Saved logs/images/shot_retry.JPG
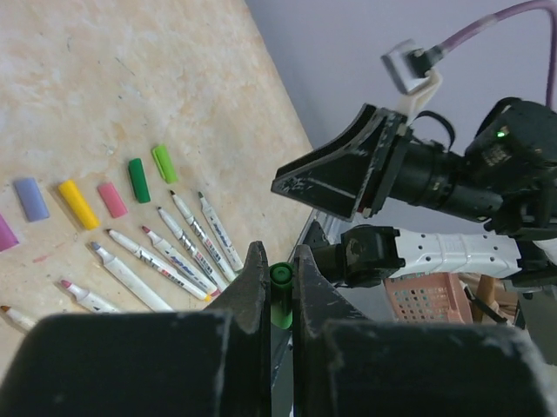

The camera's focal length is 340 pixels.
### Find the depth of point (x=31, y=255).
24 cm.

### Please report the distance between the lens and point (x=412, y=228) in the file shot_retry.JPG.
80 cm.

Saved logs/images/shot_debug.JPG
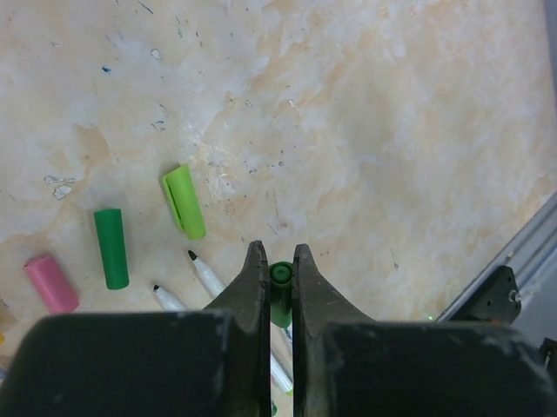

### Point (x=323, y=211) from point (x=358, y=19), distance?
14 cm.

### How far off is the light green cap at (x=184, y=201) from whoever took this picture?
19 cm.

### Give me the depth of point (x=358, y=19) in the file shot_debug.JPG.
23 cm.

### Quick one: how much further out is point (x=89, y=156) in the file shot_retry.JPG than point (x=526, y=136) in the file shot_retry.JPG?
5 cm.

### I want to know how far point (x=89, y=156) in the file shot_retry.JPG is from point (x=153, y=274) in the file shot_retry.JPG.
12 cm.

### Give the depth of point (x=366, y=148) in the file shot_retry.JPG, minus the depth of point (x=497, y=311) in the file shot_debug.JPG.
-8 cm.

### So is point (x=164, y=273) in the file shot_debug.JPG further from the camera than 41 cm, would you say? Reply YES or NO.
NO.

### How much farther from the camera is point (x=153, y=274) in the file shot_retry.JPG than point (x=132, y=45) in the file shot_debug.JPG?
15 cm.

